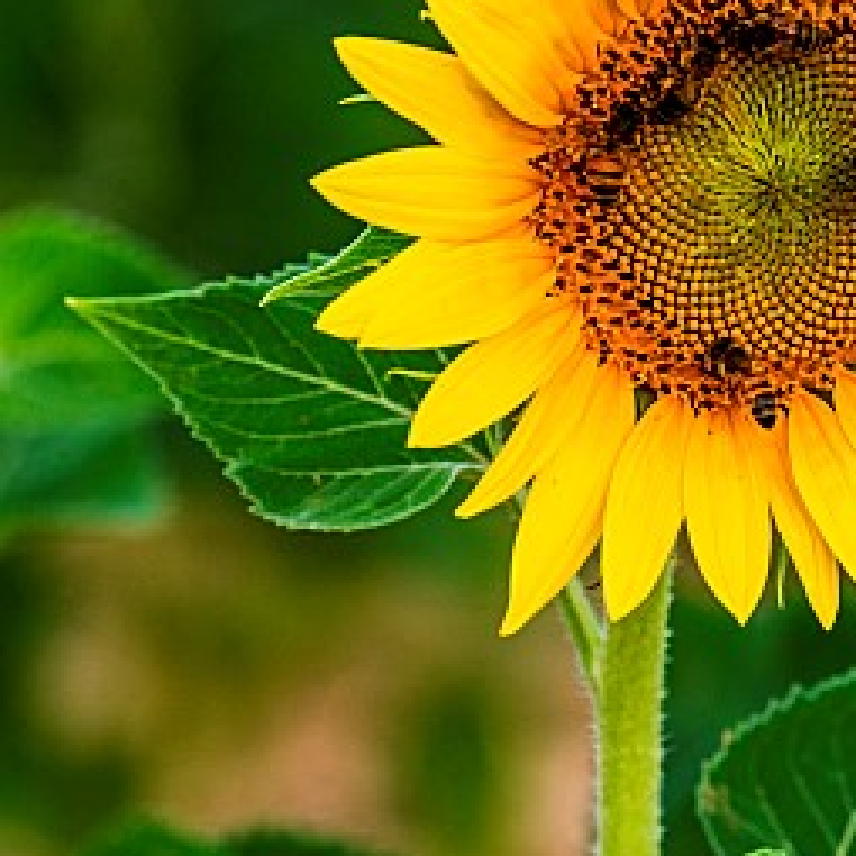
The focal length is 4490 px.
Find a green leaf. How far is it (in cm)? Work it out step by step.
Pixel: (288, 402)
Edges: (79, 301), (436, 500)
Size in the image = sqrt((436 - 79)^2 + (500 - 301)^2) = 409 px
Actual size: about 4.2 cm
Distance = focal length * actual size / size in the image = 4490 * 4.2 / 409 = 46.1 cm
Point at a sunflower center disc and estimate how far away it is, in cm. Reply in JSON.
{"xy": [753, 197], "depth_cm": 46.2}
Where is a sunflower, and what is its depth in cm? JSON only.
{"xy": [773, 200], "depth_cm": 46.3}
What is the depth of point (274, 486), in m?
0.461
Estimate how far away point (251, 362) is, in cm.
46.4
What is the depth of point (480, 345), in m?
0.444
